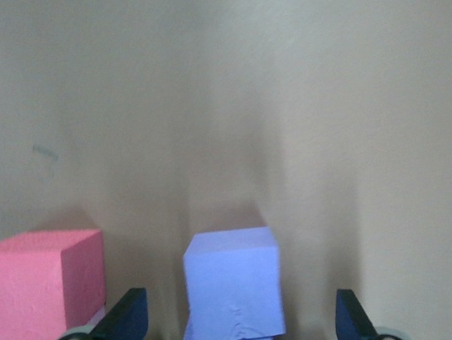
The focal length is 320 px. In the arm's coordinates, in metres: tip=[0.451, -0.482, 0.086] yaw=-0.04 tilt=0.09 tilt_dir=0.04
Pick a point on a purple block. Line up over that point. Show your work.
Purple block: pixel (232, 265)
Where the gripper would land: (240, 281)
Error right in the image ≈ -0.004 m
Error up in the image ≈ 0.011 m
Image right, in the arm's axes = (cos(yaw), sin(yaw)) = (cos(-0.04), sin(-0.04)) = (0.999, -0.040)
Image up, in the arm's axes = (-sin(yaw), cos(yaw)) = (0.040, 0.999)
Move = error right × image right + error up × image up = -0.004 × (0.999, -0.040) + 0.011 × (0.040, 0.999) = (-0.004, 0.011) m
Goal = tip + move = (0.451, -0.482) + (-0.004, 0.011) = (0.447, -0.471) m
Distance to move = √((-0.004)² + 0.011²) = 0.012 m
Lined up already (within 0.02 m)? 0.012 < 0.02, so yes
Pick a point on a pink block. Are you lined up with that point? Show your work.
Pink block: pixel (48, 271)
Where the gripper would land: (240, 281)
Error right in the image ≈ -0.117 m
Error up in the image ≈ 0.010 m
Image right, in the arm's axes = (cos(yaw), sin(yaw)) = (cos(-0.04), sin(-0.04)) = (0.999, -0.040)
Image up, in the arm's axes = (-sin(yaw), cos(yaw)) = (0.040, 0.999)
Move = error right × image right + error up × image up = -0.117 × (0.999, -0.040) + 0.010 × (0.040, 0.999) = (-0.116, 0.015) m
Goal = tip + move = (0.451, -0.482) + (-0.116, 0.015) = (0.335, -0.467) m
Distance to move = √((-0.116)² + 0.015²) = 0.117 m
Lined up (within 0.02 m)? 0.117 ≥ 0.02, so no
